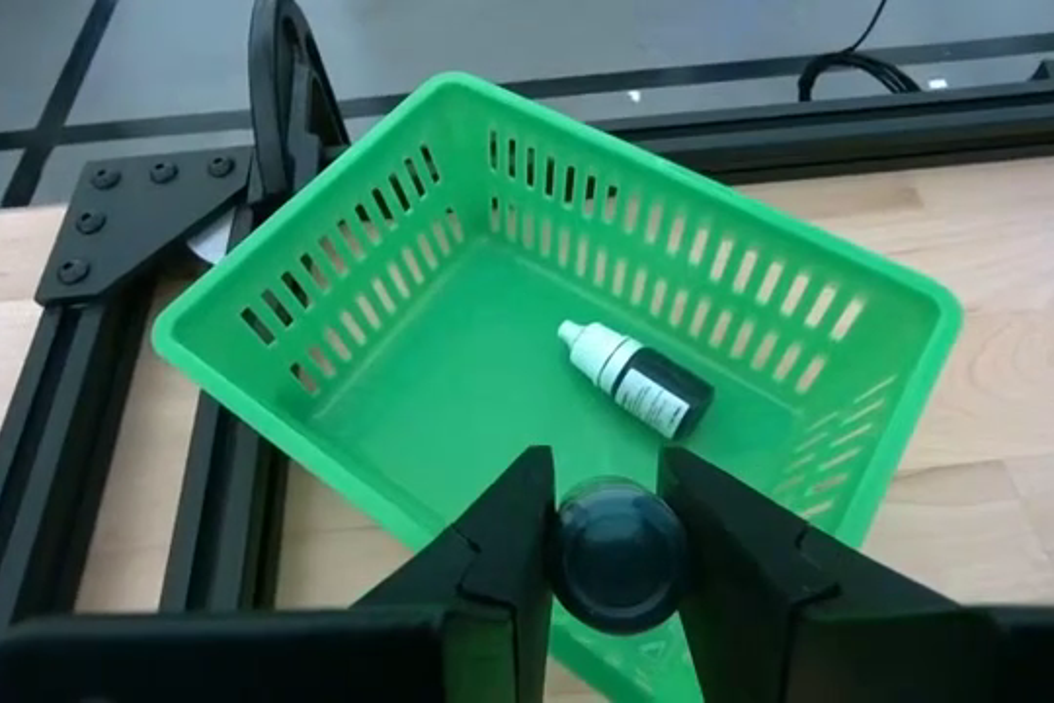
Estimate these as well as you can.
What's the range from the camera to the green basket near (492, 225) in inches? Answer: 9 in.
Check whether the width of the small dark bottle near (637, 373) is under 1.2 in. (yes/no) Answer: Yes.
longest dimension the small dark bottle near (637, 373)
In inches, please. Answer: 2 in.
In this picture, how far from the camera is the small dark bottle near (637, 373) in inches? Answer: 7 in.
